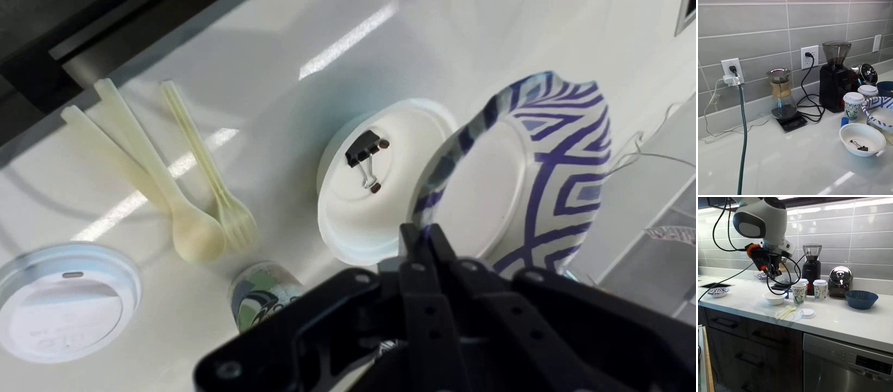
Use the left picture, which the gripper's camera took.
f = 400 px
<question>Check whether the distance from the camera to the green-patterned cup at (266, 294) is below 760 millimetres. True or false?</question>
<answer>true</answer>
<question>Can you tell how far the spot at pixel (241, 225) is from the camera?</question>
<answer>321 millimetres</answer>
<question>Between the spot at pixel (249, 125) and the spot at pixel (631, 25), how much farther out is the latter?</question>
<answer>241 millimetres</answer>
